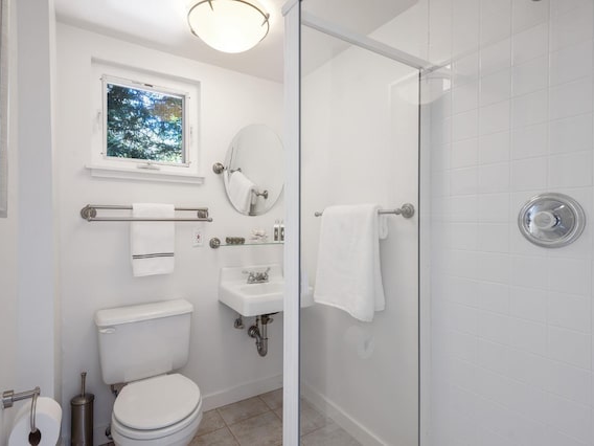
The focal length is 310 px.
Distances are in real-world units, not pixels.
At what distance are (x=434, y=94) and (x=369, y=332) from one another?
0.98 metres

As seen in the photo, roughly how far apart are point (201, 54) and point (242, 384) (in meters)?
2.25

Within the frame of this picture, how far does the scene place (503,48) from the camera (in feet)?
3.51

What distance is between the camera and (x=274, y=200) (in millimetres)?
2319

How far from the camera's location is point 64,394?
5.52 feet

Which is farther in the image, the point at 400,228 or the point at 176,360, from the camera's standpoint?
the point at 176,360

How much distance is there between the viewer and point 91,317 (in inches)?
68.5

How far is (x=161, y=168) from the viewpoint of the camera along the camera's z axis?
1985 mm

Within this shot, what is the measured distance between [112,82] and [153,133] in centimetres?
35

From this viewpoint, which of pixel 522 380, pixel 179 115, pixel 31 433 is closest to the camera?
pixel 31 433

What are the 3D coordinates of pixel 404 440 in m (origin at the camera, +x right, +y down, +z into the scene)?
(0.45, 0.90, 1.32)

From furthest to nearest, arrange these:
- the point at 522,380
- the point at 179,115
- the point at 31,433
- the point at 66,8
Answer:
the point at 179,115 → the point at 66,8 → the point at 522,380 → the point at 31,433

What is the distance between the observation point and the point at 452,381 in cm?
125

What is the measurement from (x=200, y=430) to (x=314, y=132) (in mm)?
1861

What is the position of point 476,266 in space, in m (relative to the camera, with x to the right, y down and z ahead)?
(0.66, 0.16, 1.17)

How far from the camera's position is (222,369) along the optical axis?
2.17m

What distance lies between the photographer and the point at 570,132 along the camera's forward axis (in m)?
0.94

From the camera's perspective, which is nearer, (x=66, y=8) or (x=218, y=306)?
(x=66, y=8)

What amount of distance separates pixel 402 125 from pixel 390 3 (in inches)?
18.3

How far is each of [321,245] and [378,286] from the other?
30cm

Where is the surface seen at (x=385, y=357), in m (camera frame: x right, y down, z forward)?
(0.36, 0.54, 1.28)

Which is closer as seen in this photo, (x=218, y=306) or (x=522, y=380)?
(x=522, y=380)

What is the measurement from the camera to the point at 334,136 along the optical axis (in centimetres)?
117
